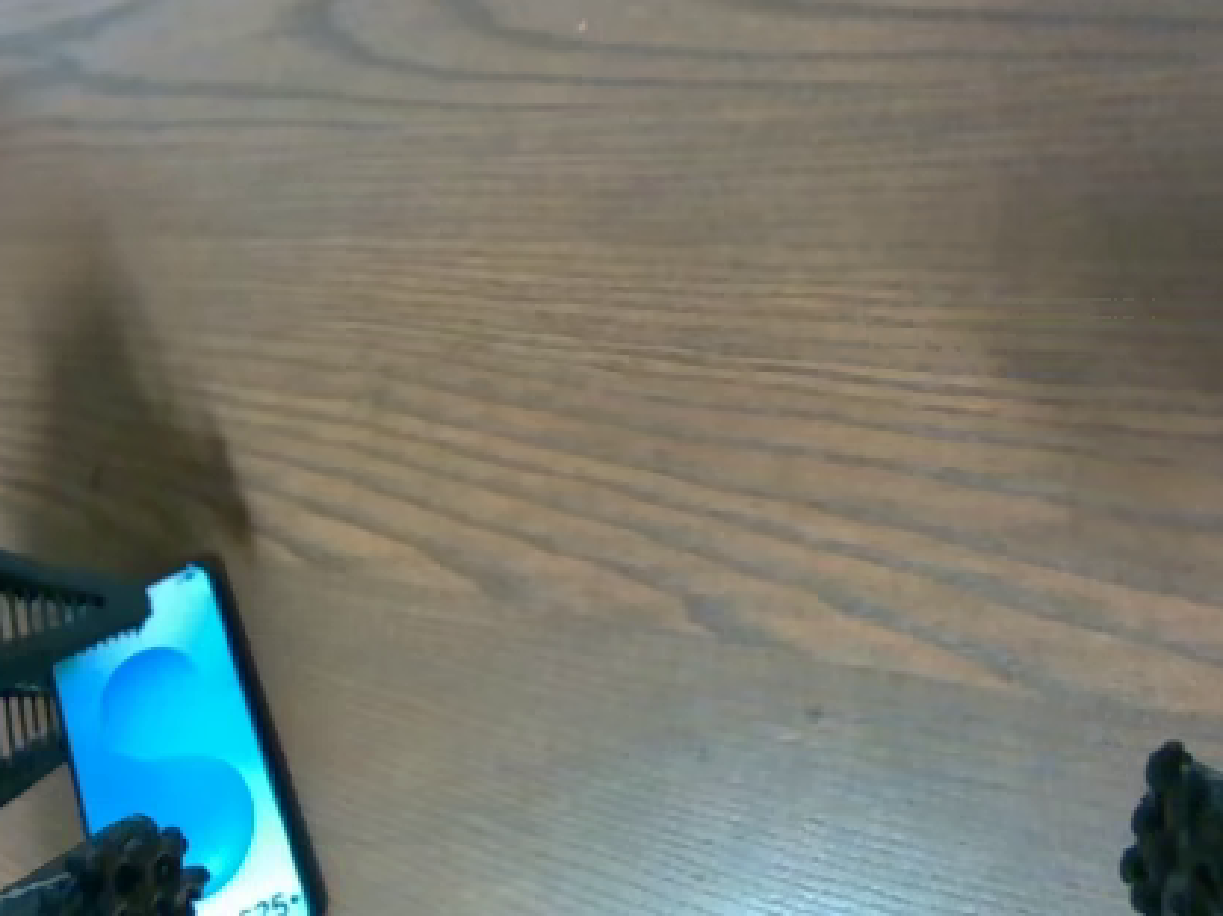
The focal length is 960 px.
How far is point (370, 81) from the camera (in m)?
0.419
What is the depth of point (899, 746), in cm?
27.8
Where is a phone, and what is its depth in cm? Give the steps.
Pixel: (172, 746)
Endpoints: (80, 811), (280, 748)
Size in the image = √((280 − 80)² + (811 − 748)²) = 210 px
Physical size ≈ 7.4 cm
Distance from the camera = focal length × physical size / size in the image = 960 × 7.4 / 210 = 33.8 cm
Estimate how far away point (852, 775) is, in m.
0.282
